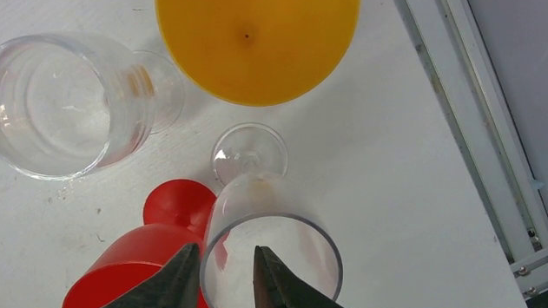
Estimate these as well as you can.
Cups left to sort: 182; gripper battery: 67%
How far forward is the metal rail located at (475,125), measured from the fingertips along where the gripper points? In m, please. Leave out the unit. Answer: 0.193
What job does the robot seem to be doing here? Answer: It seems to be picking up or sorting the cups on the table.
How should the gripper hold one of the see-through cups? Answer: Gently, without squeezing hard.
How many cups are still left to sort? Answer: There are 182 cups left to sort.
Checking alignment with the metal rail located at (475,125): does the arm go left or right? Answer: right
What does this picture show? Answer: Clear and red plastic-looking goblets lie on a pale surface near a round yellow-orange item, with dark gripper fingers at the bottom edge and a metal rail at the right.
